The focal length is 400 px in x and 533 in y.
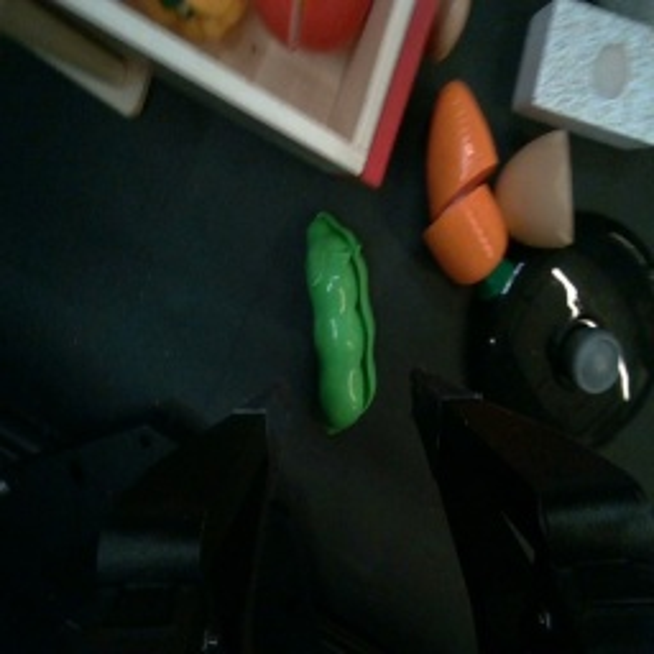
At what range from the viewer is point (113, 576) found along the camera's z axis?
0.069 metres

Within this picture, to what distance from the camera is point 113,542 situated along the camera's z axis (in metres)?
0.071

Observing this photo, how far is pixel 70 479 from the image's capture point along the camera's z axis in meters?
0.196

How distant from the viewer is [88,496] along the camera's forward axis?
19.9 centimetres

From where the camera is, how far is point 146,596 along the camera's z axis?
6.9 cm

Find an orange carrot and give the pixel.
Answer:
(463, 174)

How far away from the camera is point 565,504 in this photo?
71mm

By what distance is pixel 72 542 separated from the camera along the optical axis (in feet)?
0.663

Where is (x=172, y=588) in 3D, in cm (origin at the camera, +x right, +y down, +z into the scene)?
(-2.7, 3.4, 6.9)

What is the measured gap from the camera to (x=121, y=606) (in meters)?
0.069

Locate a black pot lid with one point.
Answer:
(570, 333)

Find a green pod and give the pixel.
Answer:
(341, 318)

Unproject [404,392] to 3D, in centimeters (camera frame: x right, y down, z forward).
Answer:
(4.6, 2.8, 24.0)

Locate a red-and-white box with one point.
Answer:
(297, 77)
